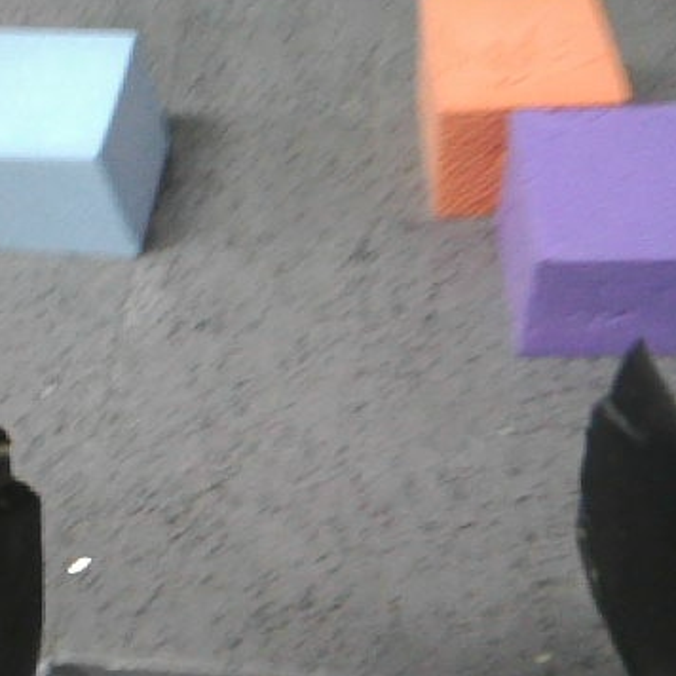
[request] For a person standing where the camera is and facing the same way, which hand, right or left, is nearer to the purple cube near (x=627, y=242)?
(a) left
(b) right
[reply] b
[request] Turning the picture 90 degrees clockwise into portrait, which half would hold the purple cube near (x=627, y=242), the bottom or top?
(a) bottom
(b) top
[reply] a
